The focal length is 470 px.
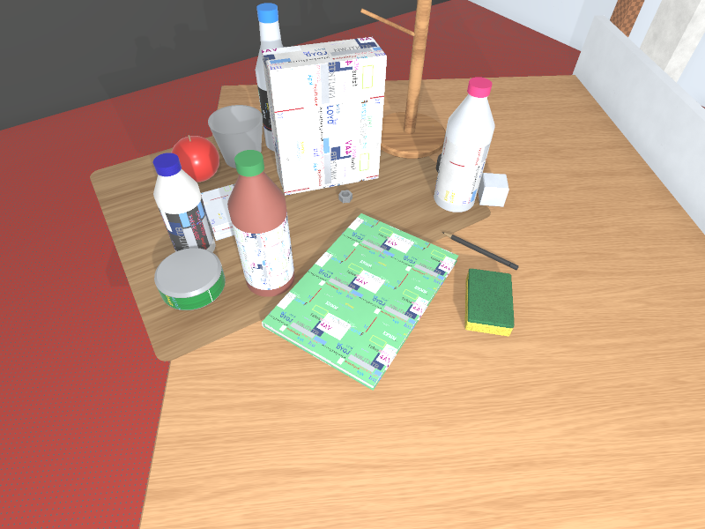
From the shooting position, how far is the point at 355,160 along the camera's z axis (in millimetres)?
758

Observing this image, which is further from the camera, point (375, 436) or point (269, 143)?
point (269, 143)

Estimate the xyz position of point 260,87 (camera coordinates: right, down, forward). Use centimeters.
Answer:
(-14.8, -28.4, 76.4)

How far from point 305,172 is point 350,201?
8.4cm

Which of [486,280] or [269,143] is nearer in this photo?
[486,280]

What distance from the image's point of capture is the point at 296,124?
67.9cm

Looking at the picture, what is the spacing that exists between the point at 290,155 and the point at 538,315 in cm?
41.9

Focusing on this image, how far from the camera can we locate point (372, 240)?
688 millimetres

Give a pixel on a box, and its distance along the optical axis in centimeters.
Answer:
(326,112), 67.9 centimeters

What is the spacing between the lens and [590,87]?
99.3cm

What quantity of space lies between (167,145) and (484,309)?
2.255 metres

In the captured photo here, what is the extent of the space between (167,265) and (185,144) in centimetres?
22.6

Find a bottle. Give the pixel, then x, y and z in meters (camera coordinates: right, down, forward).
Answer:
(465,149), at (0.158, -0.160, 0.660)

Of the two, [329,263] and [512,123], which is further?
[512,123]

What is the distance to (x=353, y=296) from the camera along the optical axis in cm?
61.9

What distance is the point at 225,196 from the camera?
723 mm

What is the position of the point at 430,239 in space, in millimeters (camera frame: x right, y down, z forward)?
(116, -37, 707)

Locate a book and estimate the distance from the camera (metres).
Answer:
(362, 298), 0.618 metres

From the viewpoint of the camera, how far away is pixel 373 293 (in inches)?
24.56

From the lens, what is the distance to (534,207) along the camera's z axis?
2.484 feet
